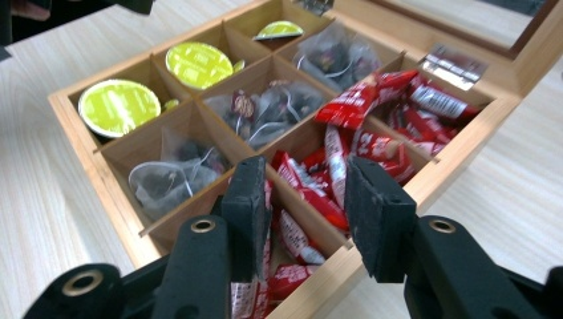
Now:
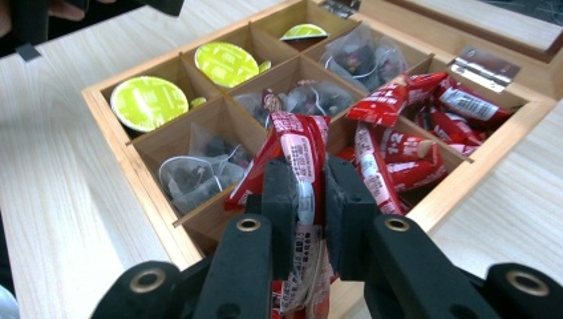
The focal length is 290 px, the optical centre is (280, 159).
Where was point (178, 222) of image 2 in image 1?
[145, 231]
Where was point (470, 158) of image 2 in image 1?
[436, 158]
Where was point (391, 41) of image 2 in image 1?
[363, 39]
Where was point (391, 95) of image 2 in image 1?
[359, 95]
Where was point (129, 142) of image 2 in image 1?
[96, 150]
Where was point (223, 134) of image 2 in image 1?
[197, 137]
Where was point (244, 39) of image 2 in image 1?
[218, 38]
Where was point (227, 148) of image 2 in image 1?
[201, 151]
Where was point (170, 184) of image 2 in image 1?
[138, 191]
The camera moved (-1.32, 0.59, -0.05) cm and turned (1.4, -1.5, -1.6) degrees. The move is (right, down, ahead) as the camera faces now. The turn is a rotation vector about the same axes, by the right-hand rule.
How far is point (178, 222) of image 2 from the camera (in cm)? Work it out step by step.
Match in image 1: (145, 231)
Lens distortion: small
Without the rotation = (145, 231) rotated by (-1.4, 1.5, 1.6) degrees = (151, 234)
Disparity in x = 151 - 178 = -27 px
Pixels from centre = 151 - 280 = -129 px
Depth = (focal length * move right - pixels from centre * move ahead) / disparity = (290 * (-1.32) - (-129) * (-0.05)) / (-27) = (-382.8 - 6.45) / (-27) = -389.25 / (-27) = 14.4 cm
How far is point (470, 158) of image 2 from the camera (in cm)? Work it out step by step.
Match in image 1: (436, 158)
Lens distortion: small
Without the rotation = (436, 158) rotated by (-1.4, 1.5, 1.6) degrees = (446, 170)
Disparity in x = 446 - 470 = -24 px
Pixels from centre = 446 - 280 = 166 px
Depth = (focal length * move right - pixels from centre * move ahead) / disparity = (290 * (-1.32) - 166 * (-0.05)) / (-24) = (-382.8 - (-8.3)) / (-24) = -374.5 / (-24) = 15.6 cm
